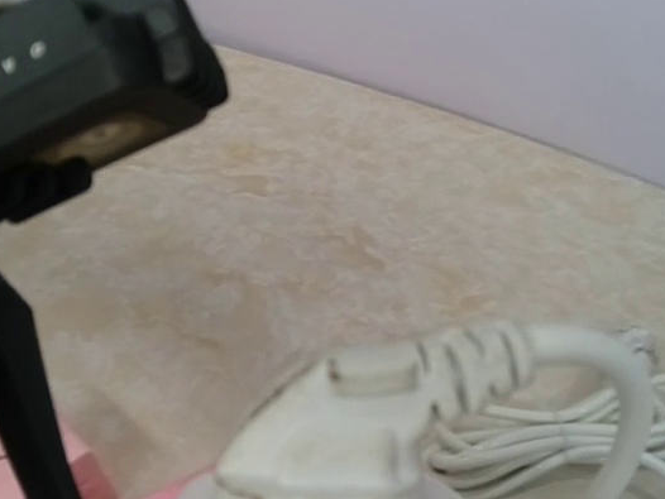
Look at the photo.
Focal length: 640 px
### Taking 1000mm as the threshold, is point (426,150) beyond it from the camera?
Nope.

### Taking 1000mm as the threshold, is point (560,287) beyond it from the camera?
Nope.

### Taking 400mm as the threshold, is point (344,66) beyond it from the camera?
Yep.

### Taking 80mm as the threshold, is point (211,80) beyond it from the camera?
Yep.

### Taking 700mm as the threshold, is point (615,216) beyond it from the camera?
Nope.

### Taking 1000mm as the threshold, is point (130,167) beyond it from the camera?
Nope.

